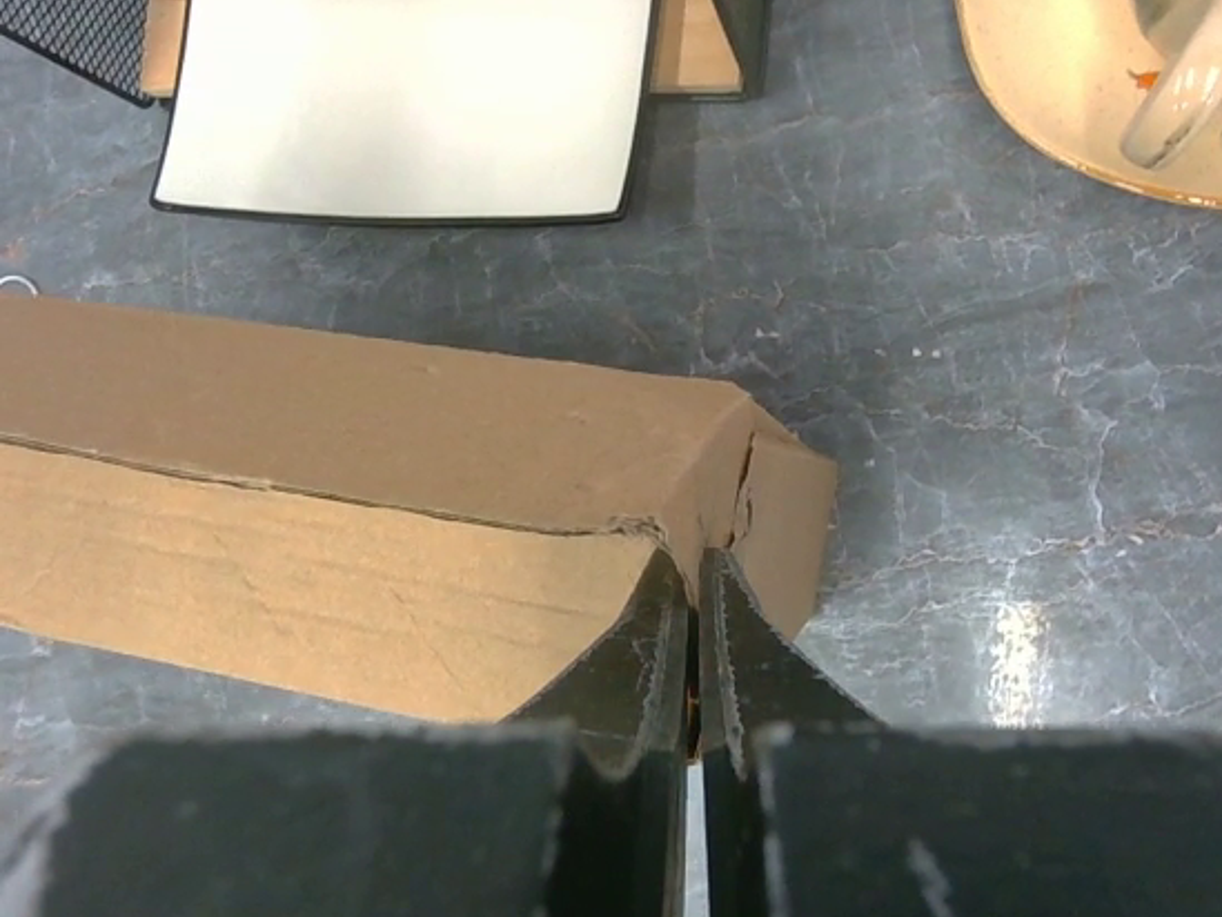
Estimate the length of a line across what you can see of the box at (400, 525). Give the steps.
Actual span ≈ 7.7 cm
Edges: (377, 709), (423, 346)
Span in pixels = √((423 - 377)² + (709 - 346)²) = 366 px
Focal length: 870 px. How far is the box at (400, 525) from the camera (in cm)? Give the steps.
Distance from the camera = focal length · actual span / span in pixels = 870 · 7.7 / 366 = 18.3 cm
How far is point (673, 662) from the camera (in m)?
0.10
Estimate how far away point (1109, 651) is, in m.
0.31
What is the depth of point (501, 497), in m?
0.14
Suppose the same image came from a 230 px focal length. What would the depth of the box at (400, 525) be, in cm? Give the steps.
Distance from the camera = focal length · actual span / span in pixels = 230 · 7.7 / 366 = 4.8 cm
